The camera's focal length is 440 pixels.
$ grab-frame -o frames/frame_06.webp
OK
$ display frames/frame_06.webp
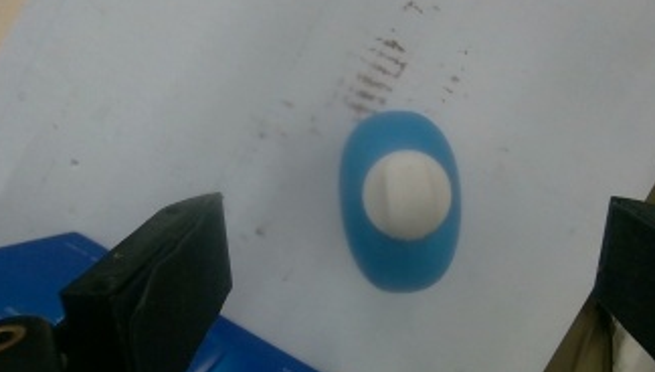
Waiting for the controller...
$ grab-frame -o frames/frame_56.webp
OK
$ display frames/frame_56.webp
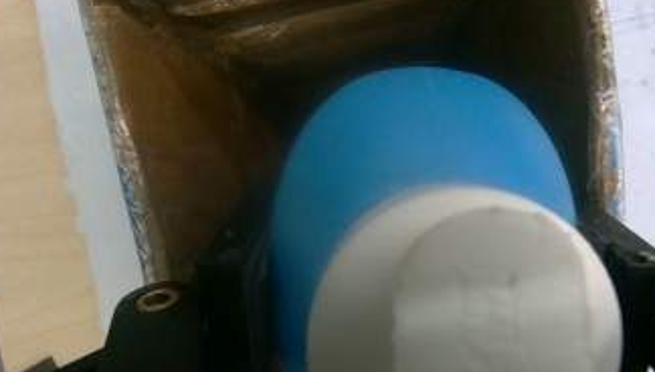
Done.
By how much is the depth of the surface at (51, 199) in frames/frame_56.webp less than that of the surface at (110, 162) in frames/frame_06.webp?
2.6 inches
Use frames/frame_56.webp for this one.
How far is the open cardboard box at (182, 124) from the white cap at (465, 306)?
3.7 inches
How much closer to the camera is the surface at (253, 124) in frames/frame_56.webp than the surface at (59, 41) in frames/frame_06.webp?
7.1 inches
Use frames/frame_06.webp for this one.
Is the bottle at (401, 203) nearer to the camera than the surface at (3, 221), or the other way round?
the bottle at (401, 203)
